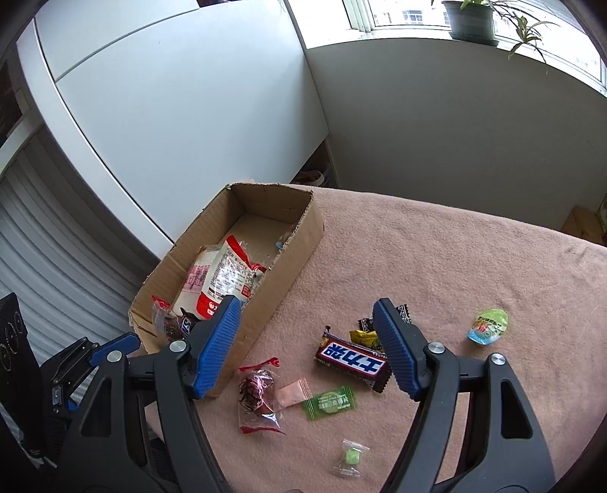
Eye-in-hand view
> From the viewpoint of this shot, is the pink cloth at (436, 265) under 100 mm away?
no
